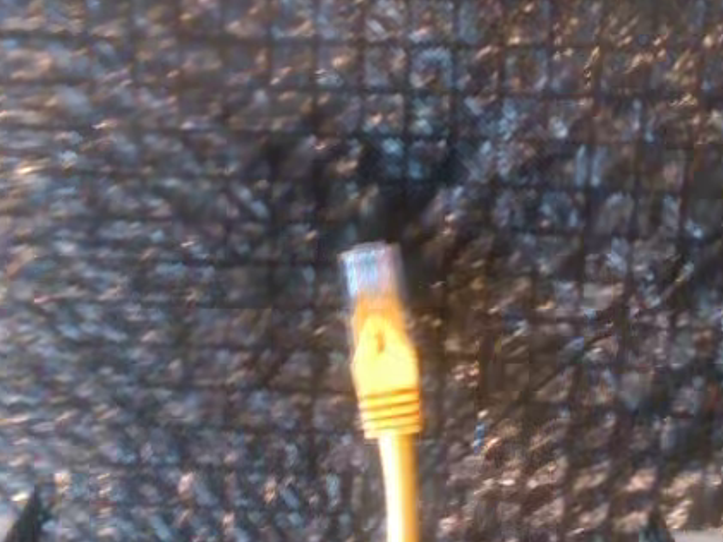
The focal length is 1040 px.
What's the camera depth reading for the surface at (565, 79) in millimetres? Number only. 196
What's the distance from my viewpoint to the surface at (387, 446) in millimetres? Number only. 204
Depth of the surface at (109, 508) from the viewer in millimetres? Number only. 226
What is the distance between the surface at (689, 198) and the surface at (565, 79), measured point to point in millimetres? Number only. 32
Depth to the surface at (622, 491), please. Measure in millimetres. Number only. 214
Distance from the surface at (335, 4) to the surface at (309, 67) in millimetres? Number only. 13
